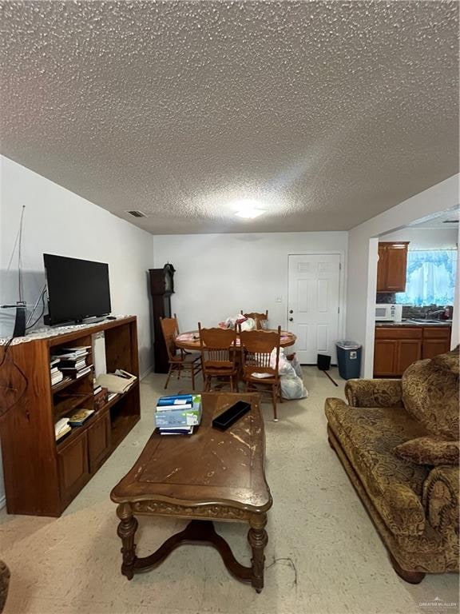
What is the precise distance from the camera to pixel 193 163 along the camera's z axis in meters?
1.88

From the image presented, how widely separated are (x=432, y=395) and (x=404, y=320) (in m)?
2.68

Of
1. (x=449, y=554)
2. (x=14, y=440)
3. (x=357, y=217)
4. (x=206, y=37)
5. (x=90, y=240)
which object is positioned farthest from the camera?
(x=357, y=217)

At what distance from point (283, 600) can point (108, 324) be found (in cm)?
210

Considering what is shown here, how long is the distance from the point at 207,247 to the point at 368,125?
337 cm

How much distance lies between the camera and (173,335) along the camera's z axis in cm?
393

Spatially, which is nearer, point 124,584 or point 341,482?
point 124,584

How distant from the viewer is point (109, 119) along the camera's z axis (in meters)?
1.36

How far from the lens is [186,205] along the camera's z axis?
2855mm

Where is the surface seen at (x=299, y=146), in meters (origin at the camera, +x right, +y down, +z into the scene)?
(0.45, -1.03, 1.65)

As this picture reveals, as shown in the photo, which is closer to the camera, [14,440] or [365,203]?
[14,440]

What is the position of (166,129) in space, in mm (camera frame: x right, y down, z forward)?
(-360, -1008, 1454)

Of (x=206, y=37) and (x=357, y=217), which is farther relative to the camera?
(x=357, y=217)

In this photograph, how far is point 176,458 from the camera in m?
1.44

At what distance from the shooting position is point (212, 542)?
1443mm

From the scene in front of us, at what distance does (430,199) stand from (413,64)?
1.82 metres

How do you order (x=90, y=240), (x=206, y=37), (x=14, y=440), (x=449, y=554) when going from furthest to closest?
(x=90, y=240), (x=14, y=440), (x=449, y=554), (x=206, y=37)

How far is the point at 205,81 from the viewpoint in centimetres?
111

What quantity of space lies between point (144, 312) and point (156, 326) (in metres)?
0.31

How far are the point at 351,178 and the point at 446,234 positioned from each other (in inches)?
132

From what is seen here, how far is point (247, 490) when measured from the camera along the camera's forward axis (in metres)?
1.21

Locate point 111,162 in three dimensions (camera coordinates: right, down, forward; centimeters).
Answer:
(-86, -105, 187)

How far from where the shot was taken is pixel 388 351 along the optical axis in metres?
3.80
